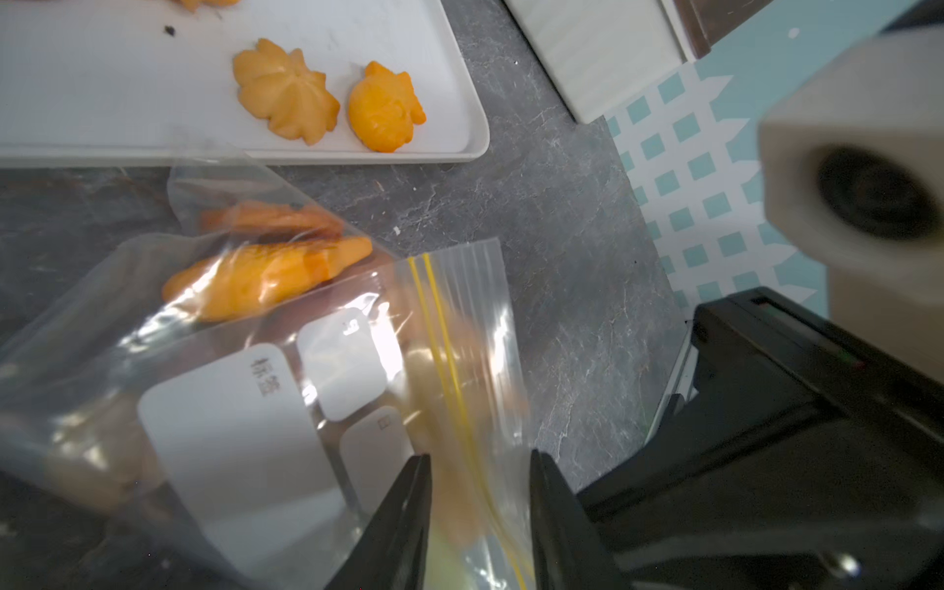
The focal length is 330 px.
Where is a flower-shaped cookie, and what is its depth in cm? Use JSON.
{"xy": [283, 95], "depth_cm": 14.2}
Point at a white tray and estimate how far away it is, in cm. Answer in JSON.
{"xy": [103, 82], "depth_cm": 10.8}
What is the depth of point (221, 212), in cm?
11.5
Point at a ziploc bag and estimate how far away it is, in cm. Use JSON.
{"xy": [263, 423], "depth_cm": 8.6}
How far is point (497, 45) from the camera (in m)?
0.328
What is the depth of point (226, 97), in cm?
13.3
